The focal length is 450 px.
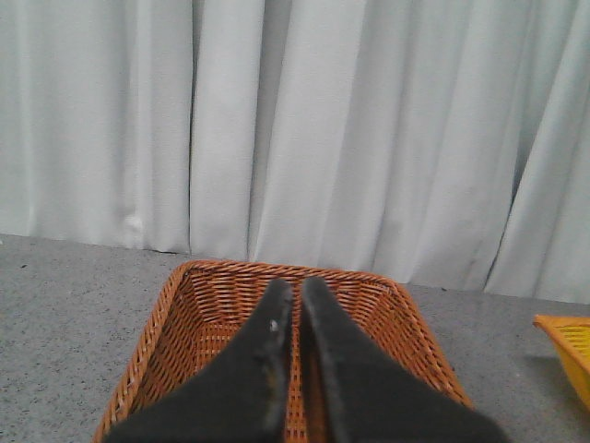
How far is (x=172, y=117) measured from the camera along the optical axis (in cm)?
57.7

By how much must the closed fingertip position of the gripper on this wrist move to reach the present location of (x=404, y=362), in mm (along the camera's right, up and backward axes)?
(97, -108, -289)

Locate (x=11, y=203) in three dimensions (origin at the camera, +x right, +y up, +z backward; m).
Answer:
(-0.391, -0.001, -0.633)

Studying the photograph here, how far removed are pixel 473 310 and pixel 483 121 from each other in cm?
24.8

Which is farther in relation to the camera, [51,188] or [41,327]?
[51,188]

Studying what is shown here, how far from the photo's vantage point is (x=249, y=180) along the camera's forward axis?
60.9 centimetres

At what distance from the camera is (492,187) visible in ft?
1.97

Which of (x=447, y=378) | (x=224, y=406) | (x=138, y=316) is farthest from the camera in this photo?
(x=138, y=316)

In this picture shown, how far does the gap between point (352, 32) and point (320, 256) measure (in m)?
0.30

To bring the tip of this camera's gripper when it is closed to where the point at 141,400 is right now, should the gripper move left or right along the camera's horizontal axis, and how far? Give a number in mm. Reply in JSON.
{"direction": "left", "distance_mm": 102}

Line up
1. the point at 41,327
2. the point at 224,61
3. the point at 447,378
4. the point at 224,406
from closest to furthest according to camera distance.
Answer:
the point at 224,406
the point at 447,378
the point at 41,327
the point at 224,61

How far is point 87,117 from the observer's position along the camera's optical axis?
590mm

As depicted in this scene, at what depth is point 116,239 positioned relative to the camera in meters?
0.65

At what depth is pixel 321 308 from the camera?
9.2cm

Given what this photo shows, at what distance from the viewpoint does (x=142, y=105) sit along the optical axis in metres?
0.57

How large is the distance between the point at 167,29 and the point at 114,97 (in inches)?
4.38

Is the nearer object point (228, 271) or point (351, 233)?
point (228, 271)

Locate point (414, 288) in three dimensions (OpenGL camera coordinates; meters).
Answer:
(0.169, -0.121, -0.650)

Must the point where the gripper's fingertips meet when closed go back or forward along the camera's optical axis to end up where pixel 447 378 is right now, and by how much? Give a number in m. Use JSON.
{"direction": "forward", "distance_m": 0.238}

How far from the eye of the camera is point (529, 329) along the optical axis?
58.6 centimetres

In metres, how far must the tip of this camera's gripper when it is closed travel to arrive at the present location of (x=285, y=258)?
0.54

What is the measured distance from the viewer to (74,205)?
0.63 m

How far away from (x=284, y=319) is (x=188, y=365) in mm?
351

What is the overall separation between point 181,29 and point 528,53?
1.415ft

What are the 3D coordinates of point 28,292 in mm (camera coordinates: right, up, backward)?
(-298, -99, -512)

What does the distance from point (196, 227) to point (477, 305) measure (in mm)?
403
